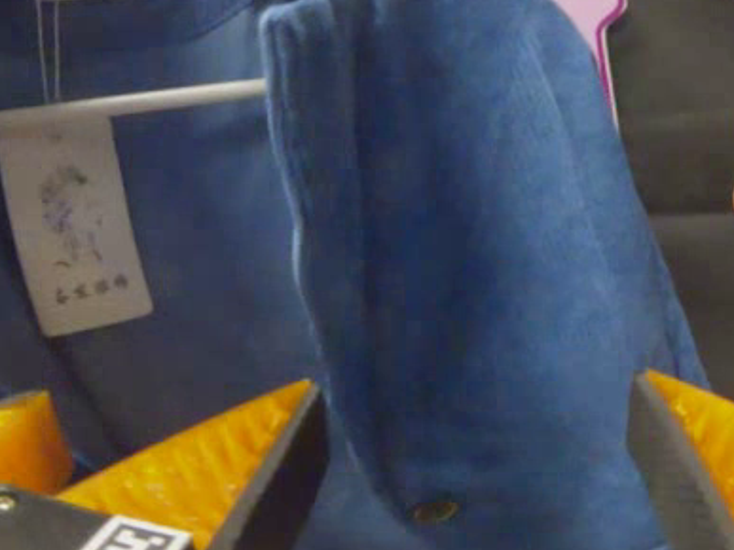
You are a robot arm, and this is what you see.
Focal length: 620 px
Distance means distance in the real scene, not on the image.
What's the spatial distance between point (621, 23) and point (679, 222)?

I'd say 7.4 inches.

the depth at point (715, 366)?

It's roughly 17.5 inches from the lens.

Estimate depth: point (679, 222).

Estimated at 17.0 inches.

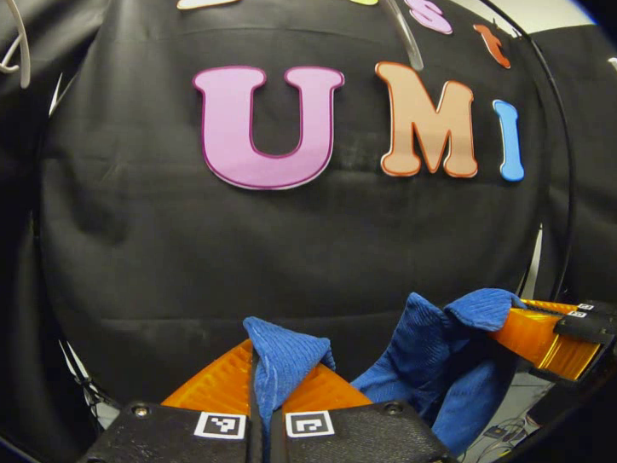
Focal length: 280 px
What's the spatial distance between point (245, 239) and point (385, 64)?

I'd say 20.4 inches.

the depth at point (245, 239)?

It's roughly 18.9 inches from the lens.

Estimate depth: point (232, 11).

Estimated at 15.6 inches.

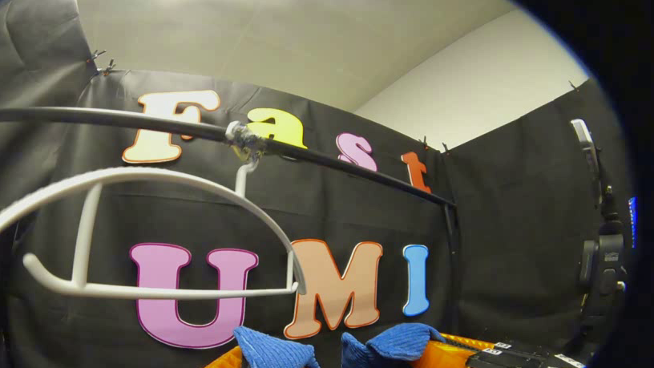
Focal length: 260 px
What's the spatial distance between point (104, 113) and the black rail located at (77, 115)?

I'd say 1.1 inches.

the depth at point (352, 54)?

It's roughly 70.1 inches from the lens.

Estimate depth: the black rail located at (77, 115).

Estimated at 5.2 inches.

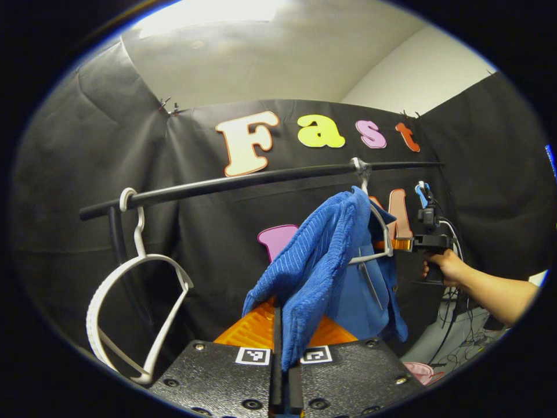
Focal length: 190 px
What's the spatial distance between point (180, 317) and the dark rail located at (260, 179)?

I'd say 21.9 inches.

the depth at the dark rail located at (260, 179)?

It's roughly 7.5 inches from the lens.

Estimate depth: point (227, 239).

Estimated at 22.9 inches.

